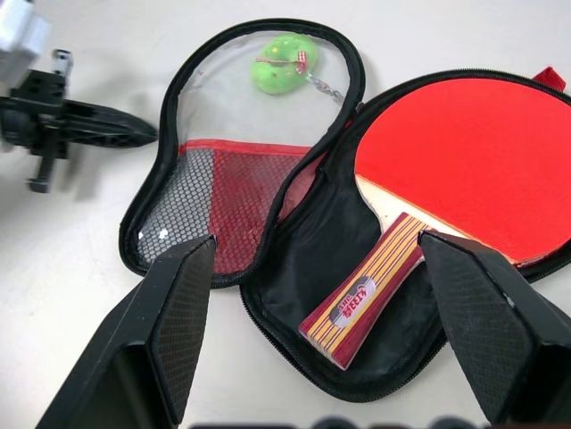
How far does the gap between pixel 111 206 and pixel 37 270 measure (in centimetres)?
7.2

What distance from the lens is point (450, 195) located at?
0.22 metres

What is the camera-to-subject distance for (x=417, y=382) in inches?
7.50

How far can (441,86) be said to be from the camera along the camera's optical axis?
266 millimetres

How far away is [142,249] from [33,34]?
0.16 metres

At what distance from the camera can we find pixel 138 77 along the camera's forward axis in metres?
0.35

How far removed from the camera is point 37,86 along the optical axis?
26.2 cm

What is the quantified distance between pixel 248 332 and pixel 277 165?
0.398ft

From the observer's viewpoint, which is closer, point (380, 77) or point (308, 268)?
point (308, 268)

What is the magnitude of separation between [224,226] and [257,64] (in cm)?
17.2

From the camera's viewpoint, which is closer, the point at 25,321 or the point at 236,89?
the point at 25,321

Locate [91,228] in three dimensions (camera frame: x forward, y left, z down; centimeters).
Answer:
(27.7, 15.0, 1.1)

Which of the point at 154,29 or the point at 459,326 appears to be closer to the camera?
the point at 459,326

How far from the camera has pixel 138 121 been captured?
30.3cm

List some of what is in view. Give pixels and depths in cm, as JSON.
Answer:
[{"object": "green charm", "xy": [284, 63], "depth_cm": 32.4}]

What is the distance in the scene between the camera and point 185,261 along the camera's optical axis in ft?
0.26

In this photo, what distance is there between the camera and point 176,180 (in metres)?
0.28

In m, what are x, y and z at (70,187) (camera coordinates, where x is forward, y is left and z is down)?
(0.301, 0.181, -0.023)
